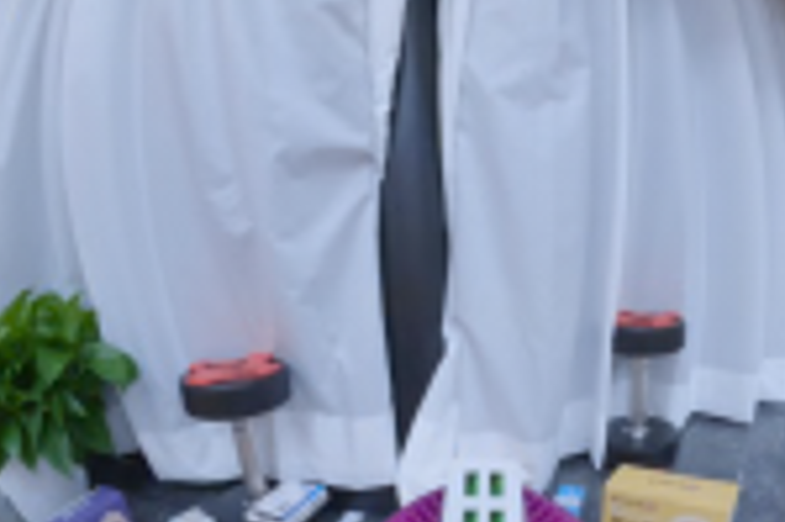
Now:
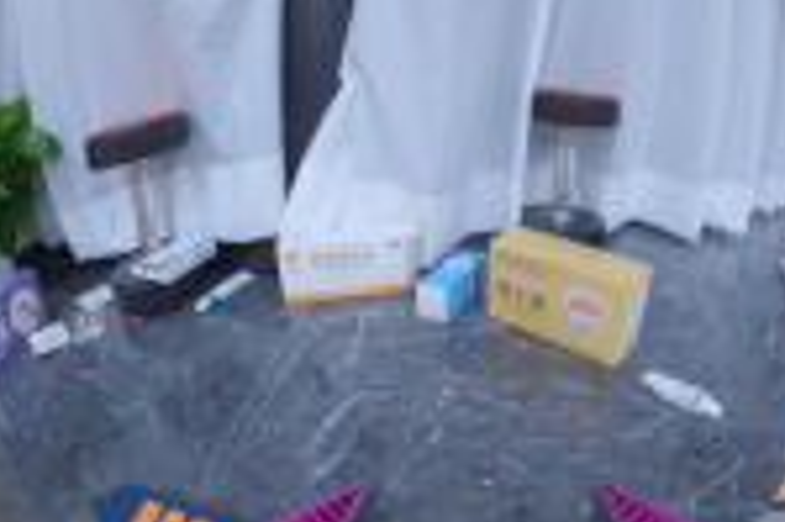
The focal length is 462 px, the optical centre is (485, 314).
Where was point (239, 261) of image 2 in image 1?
[349, 503]
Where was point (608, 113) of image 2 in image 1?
[678, 335]
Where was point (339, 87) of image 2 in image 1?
[445, 346]
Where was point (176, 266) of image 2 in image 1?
[297, 515]
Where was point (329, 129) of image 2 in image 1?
[438, 386]
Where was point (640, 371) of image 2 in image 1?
out of view
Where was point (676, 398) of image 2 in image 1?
out of view
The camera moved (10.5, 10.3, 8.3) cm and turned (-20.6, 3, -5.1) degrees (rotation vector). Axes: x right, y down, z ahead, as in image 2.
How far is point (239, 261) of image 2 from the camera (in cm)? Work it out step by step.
Match in image 1: (349, 503)
Lens distortion: too large to triangulate
Depth by eye ≈ 62.3 cm
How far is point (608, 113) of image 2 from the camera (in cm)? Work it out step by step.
Match in image 1: (678, 335)
Lens distortion: too large to triangulate
Depth by eye ≈ 63.5 cm
